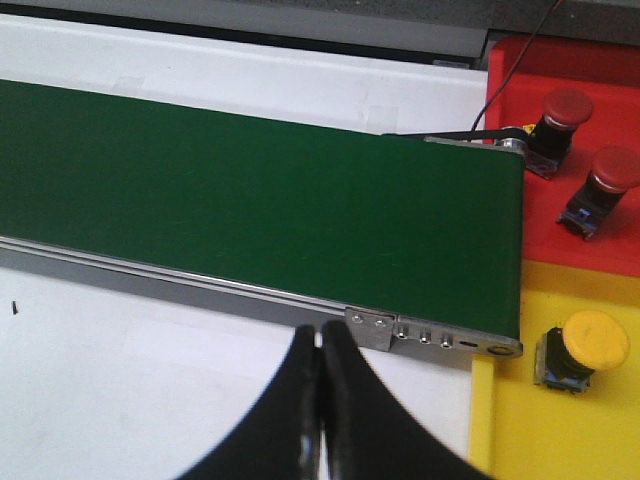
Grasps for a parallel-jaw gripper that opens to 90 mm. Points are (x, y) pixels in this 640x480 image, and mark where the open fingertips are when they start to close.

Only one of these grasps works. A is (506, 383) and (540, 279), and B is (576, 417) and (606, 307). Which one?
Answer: B

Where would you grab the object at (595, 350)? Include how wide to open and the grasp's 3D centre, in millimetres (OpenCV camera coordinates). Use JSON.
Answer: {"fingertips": [[544, 316], [615, 392]], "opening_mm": 60, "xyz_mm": [170, 81, 323]}

